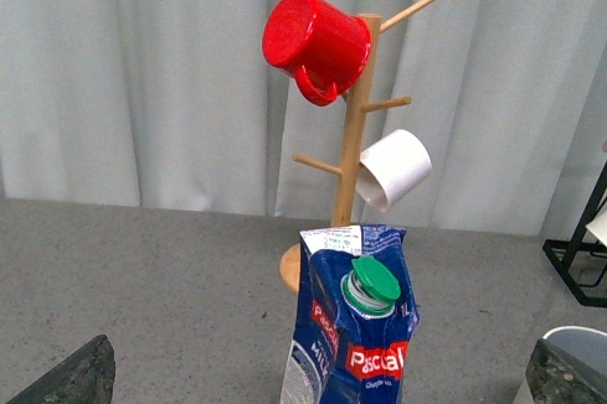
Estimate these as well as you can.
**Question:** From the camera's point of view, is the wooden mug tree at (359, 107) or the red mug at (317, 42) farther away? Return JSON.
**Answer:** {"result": "wooden mug tree"}

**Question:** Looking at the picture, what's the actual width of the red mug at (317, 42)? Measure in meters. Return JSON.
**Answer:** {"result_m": 0.092}

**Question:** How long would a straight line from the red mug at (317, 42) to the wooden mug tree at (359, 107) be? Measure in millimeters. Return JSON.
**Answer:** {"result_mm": 95}

